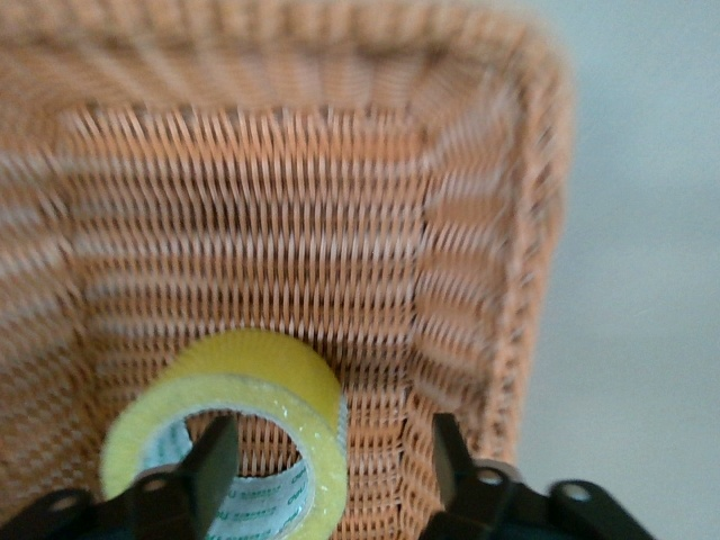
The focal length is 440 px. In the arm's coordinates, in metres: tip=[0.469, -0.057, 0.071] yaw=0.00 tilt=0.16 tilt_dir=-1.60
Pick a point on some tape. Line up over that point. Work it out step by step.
Tape: pixel (251, 371)
Spot straight below the gripper: (341, 354)
Gap right in the image ≈ -0.036 m
Gap up in the image ≈ 0.011 m (measured in the arm's xy plane; from this camera angle, the point appears below the landing spot)
Image right, in the arm's axes = (cos(yaw), sin(yaw)) = (cos(0.00), sin(0.00)) = (1.000, 0.000)
Image up, in the arm's axes = (-sin(yaw), cos(yaw)) = (0.000, 1.000)
Move = gap right * image right + gap up * image up = -0.036 * (1.000, 0.000) + 0.011 * (0.000, 1.000) = (-0.036, 0.011) m
Target = tip + move = (0.469, -0.057) + (-0.036, 0.011) = (0.433, -0.046) m
Distance to move = sqrt((-0.036)^2 + 0.011^2) = 0.038 m
Already lined up (within 0.02 m)? 0.038 >= 0.02, so no
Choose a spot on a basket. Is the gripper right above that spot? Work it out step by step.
Basket: pixel (333, 174)
Spot straight below the gripper: (341, 354)
Gap right in the image ≈ -0.001 m
Gap up in the image ≈ 0.091 m
Image right, in the arm's axes = (cos(yaw), sin(yaw)) = (cos(0.00), sin(0.00)) = (1.000, 0.000)
Image up, in the arm's axes = (-sin(yaw), cos(yaw)) = (0.000, 1.000)
Move = gap right * image right + gap up * image up = -0.001 * (1.000, 0.000) + 0.091 * (0.000, 1.000) = (-0.001, 0.091) m
Target = tip + move = (0.469, -0.057) + (-0.001, 0.091) = (0.468, 0.034) m
Distance to move = sqrt((-0.001)^2 + 0.091^2) = 0.091 m
Lined up (within 0.02 m)? 0.091 >= 0.02, so no
